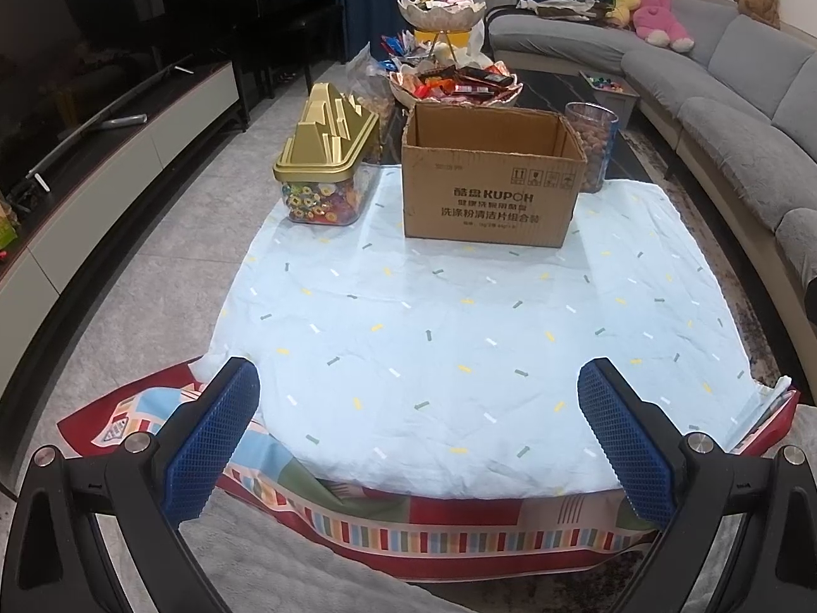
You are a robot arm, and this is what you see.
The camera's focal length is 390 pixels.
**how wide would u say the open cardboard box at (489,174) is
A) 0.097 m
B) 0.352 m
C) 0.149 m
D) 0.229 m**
D)

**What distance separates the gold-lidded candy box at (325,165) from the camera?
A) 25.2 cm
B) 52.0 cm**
B)

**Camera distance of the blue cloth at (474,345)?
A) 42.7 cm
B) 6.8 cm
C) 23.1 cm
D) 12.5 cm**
A)

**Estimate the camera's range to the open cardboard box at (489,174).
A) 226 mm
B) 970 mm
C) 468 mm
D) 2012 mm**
C)

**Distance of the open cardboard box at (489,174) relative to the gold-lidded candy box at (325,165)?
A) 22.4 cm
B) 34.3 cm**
A)

